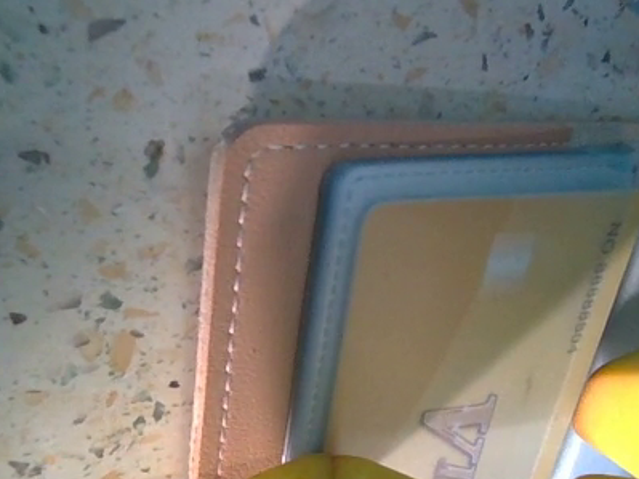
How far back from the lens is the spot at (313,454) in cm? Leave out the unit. 9
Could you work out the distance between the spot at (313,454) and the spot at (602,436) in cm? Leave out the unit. 6
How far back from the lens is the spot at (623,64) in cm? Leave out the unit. 11
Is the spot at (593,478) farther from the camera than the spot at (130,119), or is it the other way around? spot at (593,478)
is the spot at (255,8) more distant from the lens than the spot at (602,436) no
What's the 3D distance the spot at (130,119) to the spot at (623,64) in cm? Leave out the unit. 8
